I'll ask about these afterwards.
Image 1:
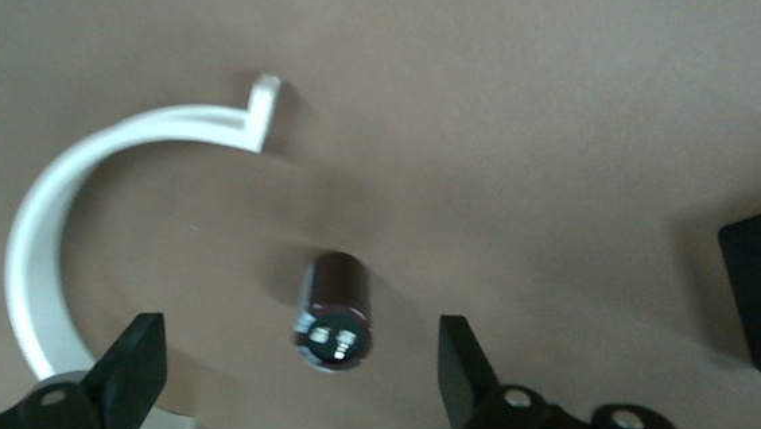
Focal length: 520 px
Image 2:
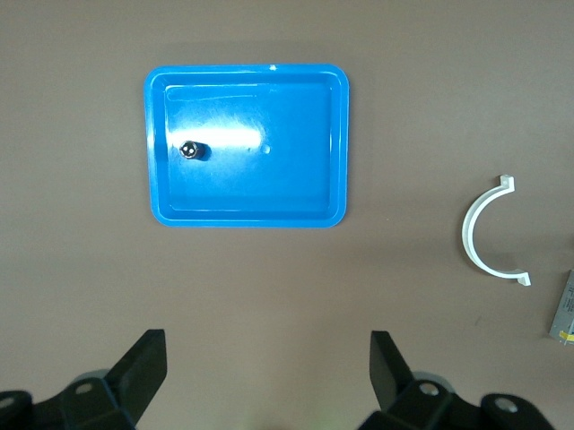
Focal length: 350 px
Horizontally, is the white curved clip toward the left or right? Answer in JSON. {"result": "right"}
